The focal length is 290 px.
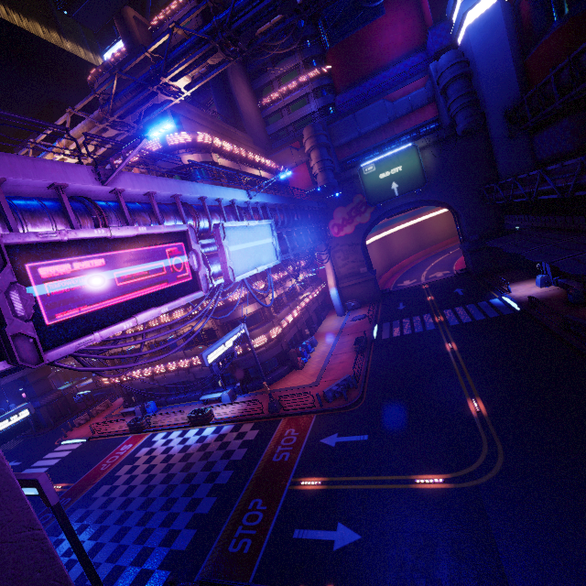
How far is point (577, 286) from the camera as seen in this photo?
23.8m

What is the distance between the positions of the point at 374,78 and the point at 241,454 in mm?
52792

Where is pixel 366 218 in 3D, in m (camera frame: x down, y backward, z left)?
(-10.40, -40.84, -10.27)

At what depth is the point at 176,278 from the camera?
11492mm

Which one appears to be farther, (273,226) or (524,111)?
(524,111)

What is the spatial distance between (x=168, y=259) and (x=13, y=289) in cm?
498

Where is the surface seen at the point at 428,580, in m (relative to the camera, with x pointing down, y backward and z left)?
(9.21, -9.37, -4.32)

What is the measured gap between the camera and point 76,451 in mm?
28328

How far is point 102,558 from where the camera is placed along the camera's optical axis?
1477cm

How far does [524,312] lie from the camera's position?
24484 mm

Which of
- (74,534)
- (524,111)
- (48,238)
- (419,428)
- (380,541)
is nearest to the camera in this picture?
(48,238)

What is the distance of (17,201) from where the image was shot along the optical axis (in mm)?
7703

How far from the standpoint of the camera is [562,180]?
739 inches

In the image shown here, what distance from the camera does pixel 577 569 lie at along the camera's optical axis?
27.7 feet

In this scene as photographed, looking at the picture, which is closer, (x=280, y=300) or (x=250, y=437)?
(x=250, y=437)

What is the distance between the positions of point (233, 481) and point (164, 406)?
17829mm

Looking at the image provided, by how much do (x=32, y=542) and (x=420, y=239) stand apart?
72075mm

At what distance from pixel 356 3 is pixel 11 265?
5901 cm

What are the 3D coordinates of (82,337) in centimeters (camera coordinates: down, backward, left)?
(120, -789, 566)

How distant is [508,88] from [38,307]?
4333cm

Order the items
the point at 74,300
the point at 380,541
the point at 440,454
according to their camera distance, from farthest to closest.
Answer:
the point at 440,454, the point at 380,541, the point at 74,300

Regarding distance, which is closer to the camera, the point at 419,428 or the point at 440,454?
the point at 440,454

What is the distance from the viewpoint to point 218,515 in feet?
48.6
